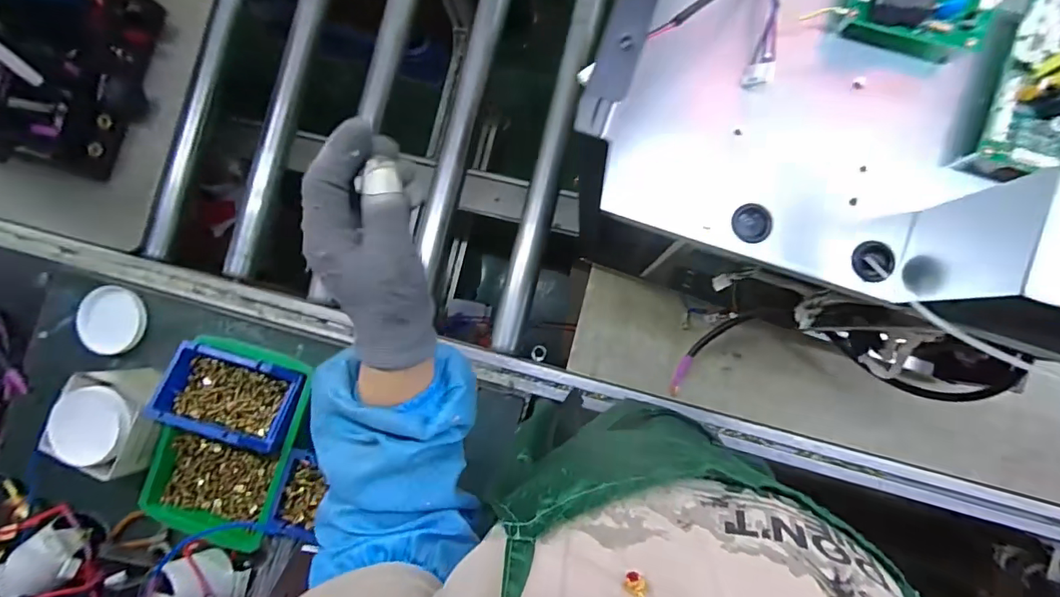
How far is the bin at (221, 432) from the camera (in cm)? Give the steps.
Endpoints: (163, 376), (292, 417)
Real span ≈ 17.4 cm
Span in pixels = √((292 - 163)² + (417 - 376)²) = 135 px
Focal length ≈ 490 px
Depth = focal length · real span / span in pixels = 490 · 17.4 / 135 = 63.2 cm
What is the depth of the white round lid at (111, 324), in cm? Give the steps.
Endpoints: (74, 320), (147, 320)
Real span ≈ 10.9 cm
Span in pixels = 147 - 74 = 73 px
Depth = focal length · real span / span in pixels = 490 · 10.9 / 73 = 73.2 cm
